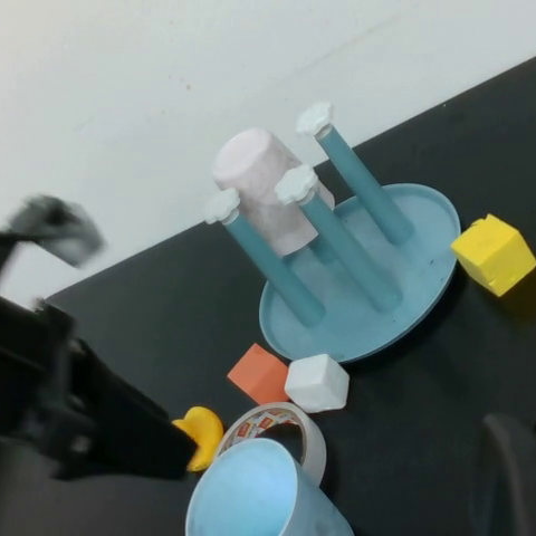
The estimated width of the orange cube at 258,373 is 4.1 cm.
The orange cube at 258,373 is at a depth of 42.7 cm.
The white cube at 316,382 is at a depth of 38.7 cm.
The white cube at 316,382 is approximately 3.8 cm in width.
The cup sits 33.5 cm from the camera.
